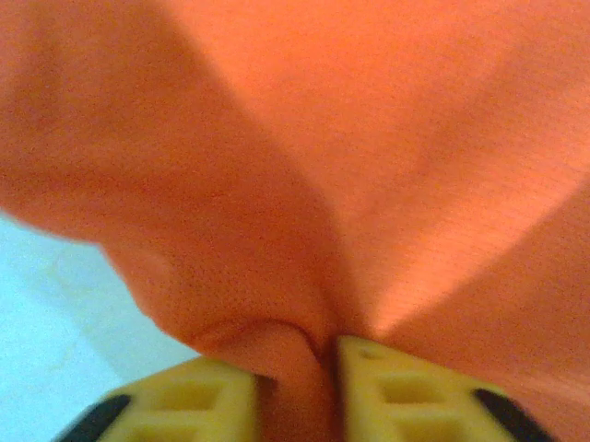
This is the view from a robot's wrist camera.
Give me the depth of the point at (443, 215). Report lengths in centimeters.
8.7 cm.
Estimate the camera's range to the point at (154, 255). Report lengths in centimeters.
9.3 cm.
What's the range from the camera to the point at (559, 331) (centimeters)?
8.2 cm.
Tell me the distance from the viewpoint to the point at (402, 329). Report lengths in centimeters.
8.5 cm.
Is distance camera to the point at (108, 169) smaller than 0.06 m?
No.
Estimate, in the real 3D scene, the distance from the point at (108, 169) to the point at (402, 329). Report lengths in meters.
0.089 m.
